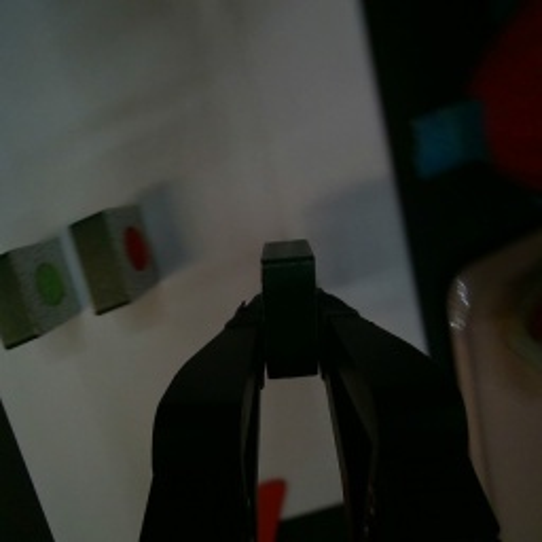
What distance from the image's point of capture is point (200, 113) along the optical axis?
181mm

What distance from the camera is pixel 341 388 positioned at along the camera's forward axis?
11.3 cm

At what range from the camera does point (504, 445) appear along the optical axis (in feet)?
0.642

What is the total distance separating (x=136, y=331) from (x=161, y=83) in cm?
11.0

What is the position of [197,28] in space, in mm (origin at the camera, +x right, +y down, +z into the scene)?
(-40, -96, 174)

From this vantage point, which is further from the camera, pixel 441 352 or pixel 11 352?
pixel 11 352

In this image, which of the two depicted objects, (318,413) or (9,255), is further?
(318,413)

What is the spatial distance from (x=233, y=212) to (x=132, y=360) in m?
0.096

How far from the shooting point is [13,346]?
173mm

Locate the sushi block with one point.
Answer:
(288, 272)

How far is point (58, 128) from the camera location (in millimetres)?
188

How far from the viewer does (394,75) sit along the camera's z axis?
170 mm

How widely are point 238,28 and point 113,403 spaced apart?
7.31 inches

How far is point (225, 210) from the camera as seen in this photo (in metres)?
0.188

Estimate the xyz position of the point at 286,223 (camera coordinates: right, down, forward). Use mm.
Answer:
(8, -20, 186)

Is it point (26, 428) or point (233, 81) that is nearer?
point (233, 81)

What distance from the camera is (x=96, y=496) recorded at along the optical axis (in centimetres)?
22.6

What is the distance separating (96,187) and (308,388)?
0.154 meters
